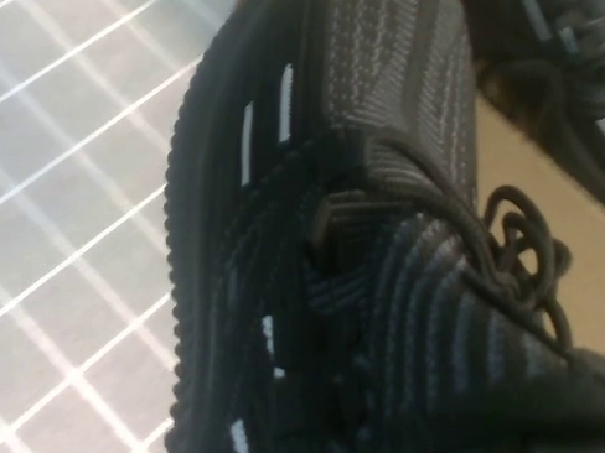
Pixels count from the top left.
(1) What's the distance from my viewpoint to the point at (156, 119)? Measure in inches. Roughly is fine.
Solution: 16
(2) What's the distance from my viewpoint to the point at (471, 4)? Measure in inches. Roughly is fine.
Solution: 18
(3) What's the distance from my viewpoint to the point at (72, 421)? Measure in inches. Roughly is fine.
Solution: 14
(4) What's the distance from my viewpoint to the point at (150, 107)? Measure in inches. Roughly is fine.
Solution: 17
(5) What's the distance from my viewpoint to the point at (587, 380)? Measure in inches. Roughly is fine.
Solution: 4
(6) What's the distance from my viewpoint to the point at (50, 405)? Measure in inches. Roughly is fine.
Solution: 14
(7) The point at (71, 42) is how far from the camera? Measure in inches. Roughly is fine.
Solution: 17
